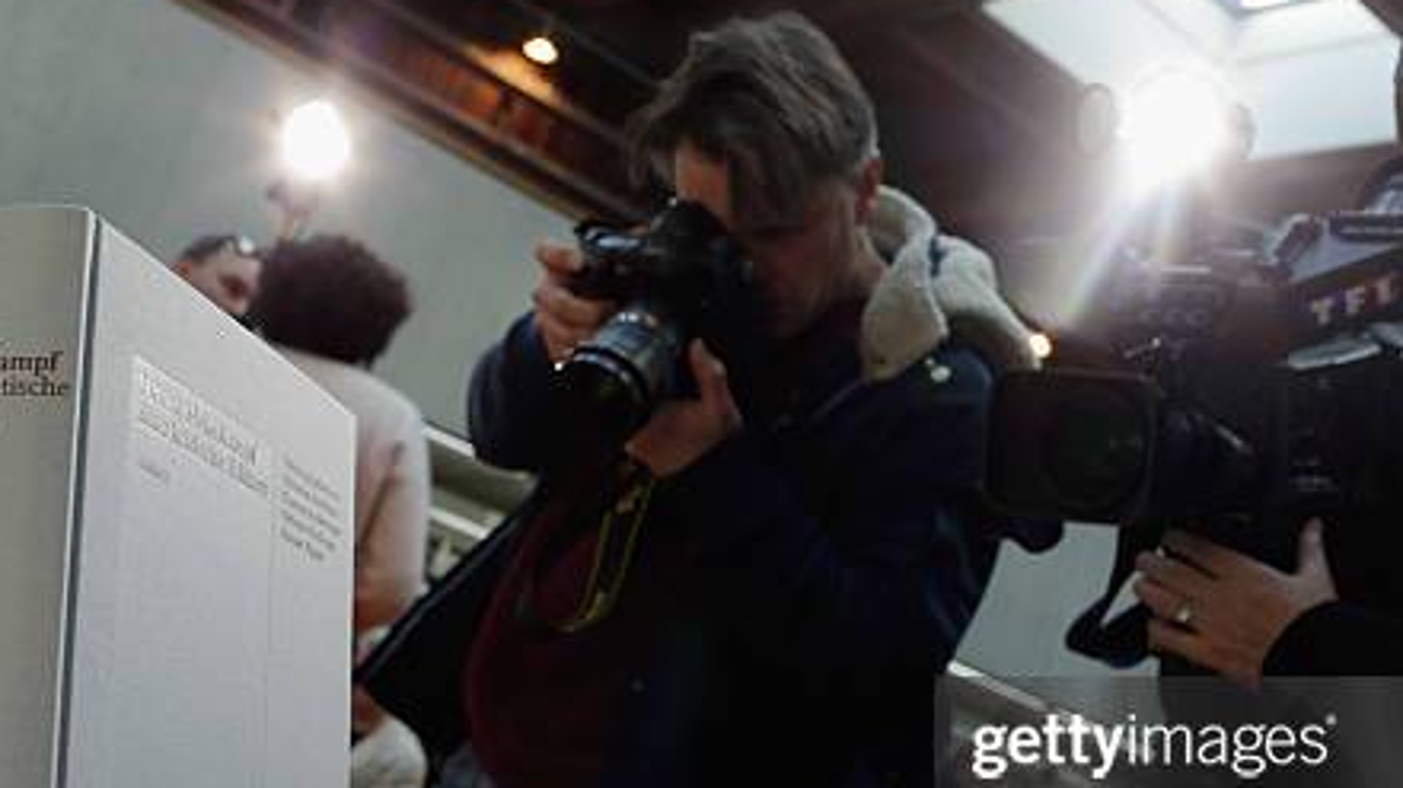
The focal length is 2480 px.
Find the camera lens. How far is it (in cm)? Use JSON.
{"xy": [620, 374], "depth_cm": 214.8}
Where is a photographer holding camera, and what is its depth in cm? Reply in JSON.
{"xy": [706, 607], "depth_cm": 232.1}
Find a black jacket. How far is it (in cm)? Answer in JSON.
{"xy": [750, 709], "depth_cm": 232.3}
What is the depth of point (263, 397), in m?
1.41
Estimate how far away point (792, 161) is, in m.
2.43
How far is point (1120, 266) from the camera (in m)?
2.16
